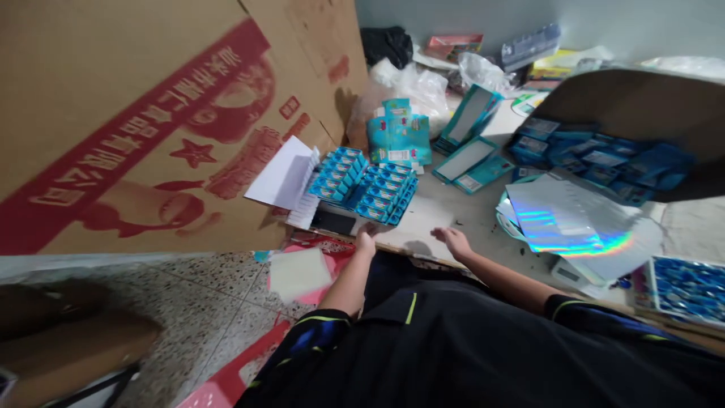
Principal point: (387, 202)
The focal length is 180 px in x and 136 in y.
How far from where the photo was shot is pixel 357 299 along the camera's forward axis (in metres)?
0.383

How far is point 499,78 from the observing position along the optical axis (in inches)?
28.53

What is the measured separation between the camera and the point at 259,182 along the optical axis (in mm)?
460

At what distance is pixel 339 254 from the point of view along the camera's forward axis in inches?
34.57

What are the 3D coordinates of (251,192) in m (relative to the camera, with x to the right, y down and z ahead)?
(-0.342, -0.032, 0.455)

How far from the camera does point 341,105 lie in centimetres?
64.8

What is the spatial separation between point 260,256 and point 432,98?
1401 millimetres

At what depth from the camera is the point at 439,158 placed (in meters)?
0.729

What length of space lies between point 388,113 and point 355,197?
404 millimetres

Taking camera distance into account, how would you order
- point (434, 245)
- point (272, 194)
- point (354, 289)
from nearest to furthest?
point (354, 289) < point (272, 194) < point (434, 245)

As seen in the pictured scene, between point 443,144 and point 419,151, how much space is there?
0.123 metres

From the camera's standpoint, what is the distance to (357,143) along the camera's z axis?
74.3cm

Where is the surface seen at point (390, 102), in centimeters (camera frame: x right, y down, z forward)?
(1.3, -44.9, 61.4)

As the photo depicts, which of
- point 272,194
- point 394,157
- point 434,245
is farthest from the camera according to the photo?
point 394,157

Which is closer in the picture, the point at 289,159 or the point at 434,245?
the point at 289,159

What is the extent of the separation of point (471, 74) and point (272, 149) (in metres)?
0.834

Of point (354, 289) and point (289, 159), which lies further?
point (289, 159)

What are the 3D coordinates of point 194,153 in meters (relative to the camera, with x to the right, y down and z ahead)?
(-0.337, -0.113, 0.315)

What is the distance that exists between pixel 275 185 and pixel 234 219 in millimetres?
148

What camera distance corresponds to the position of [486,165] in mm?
657

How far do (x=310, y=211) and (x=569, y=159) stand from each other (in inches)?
36.30

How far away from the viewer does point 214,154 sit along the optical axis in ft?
1.148

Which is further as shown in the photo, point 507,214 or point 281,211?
point 281,211
